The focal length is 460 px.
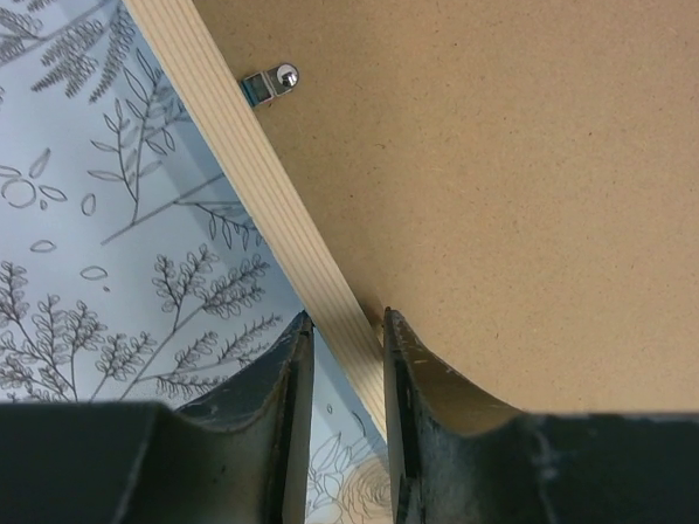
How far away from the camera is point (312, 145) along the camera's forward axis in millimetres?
139

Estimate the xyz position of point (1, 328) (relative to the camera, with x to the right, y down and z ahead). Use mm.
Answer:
(-103, 20, 136)

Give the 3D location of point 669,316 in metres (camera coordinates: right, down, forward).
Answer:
(0.129, 0.022, 0.182)

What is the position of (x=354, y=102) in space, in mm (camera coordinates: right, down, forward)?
(2, -48, 139)

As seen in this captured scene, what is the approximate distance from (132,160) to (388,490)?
15.3 centimetres

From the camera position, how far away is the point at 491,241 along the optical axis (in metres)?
0.16

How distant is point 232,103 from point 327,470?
0.13m

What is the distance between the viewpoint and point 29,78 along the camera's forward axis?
0.12 m

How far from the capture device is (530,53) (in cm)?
14.7

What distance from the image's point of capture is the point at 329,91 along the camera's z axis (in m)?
0.14

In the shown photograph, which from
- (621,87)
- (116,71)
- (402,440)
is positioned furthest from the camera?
(621,87)

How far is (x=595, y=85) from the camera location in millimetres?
154

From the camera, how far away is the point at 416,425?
0.227 feet

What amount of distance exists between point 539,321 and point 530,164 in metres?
0.06

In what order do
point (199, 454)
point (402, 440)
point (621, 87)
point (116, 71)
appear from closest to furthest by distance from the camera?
point (199, 454), point (402, 440), point (116, 71), point (621, 87)

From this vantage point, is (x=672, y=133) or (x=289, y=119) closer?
(x=289, y=119)

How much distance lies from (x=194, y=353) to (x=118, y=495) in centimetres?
12.6

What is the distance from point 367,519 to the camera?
183mm

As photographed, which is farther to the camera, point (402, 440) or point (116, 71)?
point (116, 71)

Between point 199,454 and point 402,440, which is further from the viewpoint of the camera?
point 402,440

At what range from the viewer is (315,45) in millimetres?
133

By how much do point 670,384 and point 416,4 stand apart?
0.593 ft

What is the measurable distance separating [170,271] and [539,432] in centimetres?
13.1
